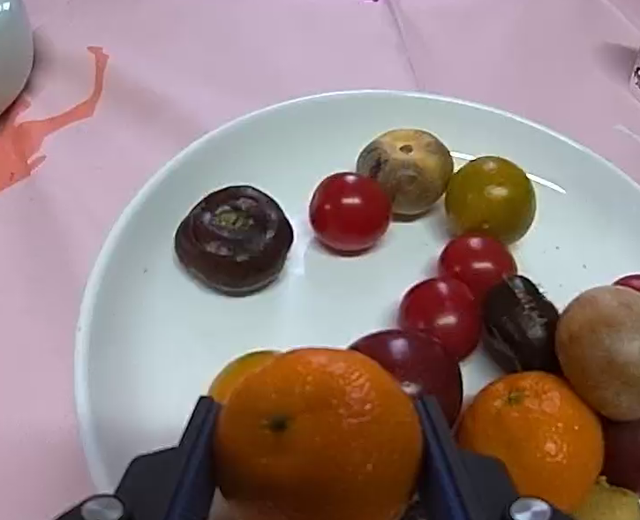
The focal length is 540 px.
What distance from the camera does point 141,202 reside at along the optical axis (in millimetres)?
192

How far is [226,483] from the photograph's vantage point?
0.103m

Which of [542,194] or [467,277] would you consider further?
[542,194]

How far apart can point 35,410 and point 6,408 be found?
12 mm

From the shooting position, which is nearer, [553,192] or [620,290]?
[620,290]

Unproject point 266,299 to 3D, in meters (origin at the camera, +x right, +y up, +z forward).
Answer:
(-0.020, -0.015, 0.203)

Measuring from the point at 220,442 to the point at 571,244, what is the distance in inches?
7.79

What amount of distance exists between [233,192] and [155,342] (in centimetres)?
6.4

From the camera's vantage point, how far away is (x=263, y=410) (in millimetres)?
103

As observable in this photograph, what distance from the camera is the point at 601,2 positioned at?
0.445 meters

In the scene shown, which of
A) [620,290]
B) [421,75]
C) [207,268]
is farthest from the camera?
[421,75]

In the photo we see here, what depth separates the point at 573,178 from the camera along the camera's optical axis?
0.244m

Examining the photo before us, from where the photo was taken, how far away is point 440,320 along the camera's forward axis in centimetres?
17.6

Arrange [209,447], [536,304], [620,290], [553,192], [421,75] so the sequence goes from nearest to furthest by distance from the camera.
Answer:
[209,447]
[620,290]
[536,304]
[553,192]
[421,75]

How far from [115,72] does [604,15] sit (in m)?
0.427

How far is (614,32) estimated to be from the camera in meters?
0.405

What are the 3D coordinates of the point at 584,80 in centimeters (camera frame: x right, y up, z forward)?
(19.2, 13.0, 34.5)

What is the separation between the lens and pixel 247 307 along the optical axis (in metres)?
0.199

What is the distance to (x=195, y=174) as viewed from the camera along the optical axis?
21.1cm

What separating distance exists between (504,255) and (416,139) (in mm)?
65

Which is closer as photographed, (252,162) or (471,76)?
(252,162)

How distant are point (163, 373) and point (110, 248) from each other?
0.046m

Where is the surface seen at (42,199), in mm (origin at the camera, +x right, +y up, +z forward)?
(-128, 28, 227)
